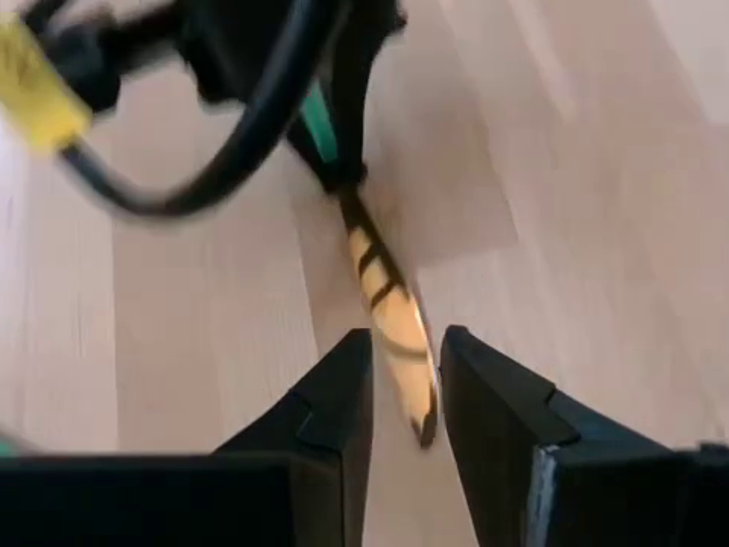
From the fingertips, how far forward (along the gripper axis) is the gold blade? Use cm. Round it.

Around 10 centimetres

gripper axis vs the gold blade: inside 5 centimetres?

Yep

